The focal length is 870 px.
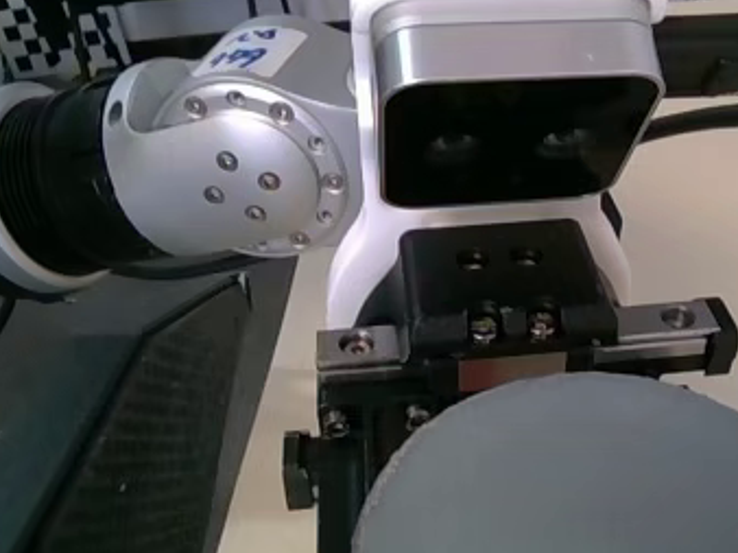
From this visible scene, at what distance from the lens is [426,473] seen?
84 millimetres

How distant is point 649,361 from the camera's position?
0.464ft

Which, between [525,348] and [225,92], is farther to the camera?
[225,92]

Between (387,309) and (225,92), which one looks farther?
(225,92)

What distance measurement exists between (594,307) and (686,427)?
52 mm

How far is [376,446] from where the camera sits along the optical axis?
133 millimetres

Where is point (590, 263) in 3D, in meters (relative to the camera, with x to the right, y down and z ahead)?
(0.038, -0.002, 0.146)

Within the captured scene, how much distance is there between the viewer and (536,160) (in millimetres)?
141

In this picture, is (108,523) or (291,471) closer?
(108,523)

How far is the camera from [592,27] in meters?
0.119

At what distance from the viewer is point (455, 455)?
3.37 inches

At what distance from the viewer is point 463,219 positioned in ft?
0.509

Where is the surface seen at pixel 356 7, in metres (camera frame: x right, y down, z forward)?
(-0.002, -0.039, 0.125)

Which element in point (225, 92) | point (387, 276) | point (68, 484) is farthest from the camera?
point (225, 92)

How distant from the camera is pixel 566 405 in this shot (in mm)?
90

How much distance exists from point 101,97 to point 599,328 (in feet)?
0.516

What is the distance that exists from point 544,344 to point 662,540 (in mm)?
59

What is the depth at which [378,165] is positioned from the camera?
0.143 metres

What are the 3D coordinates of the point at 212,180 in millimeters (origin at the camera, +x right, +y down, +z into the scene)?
(-38, -24, 221)

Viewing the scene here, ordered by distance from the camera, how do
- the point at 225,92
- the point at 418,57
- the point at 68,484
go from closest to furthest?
the point at 68,484, the point at 418,57, the point at 225,92

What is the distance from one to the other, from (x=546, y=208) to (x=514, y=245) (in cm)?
1.3

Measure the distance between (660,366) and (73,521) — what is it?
0.104 m
